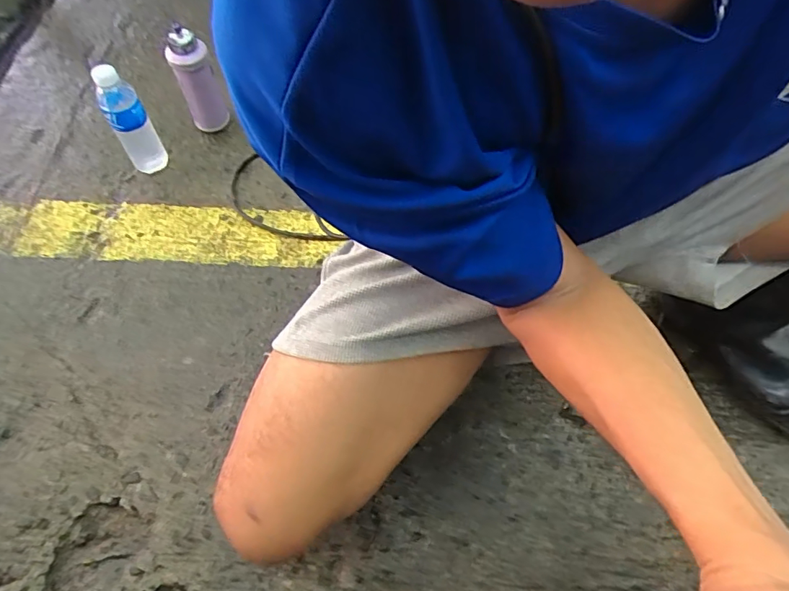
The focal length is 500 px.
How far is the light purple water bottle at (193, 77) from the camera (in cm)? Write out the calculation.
Edge pixels: (173, 23), (221, 130)
Physical size ≈ 18.8 cm
Apparent size = √((221 - 173)² + (130 - 23)²) = 117 px
Distance = focal length × physical size / apparent size = 500 × 18.8 / 117 = 80.3 cm
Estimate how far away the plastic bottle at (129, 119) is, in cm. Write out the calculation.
Edge pixels: (98, 64), (159, 172)
Physical size ≈ 18.7 cm
Apparent size = √((159 - 98)² + (172 - 64)²) = 124 px
Distance = focal length × physical size / apparent size = 500 × 18.7 / 124 = 75.4 cm
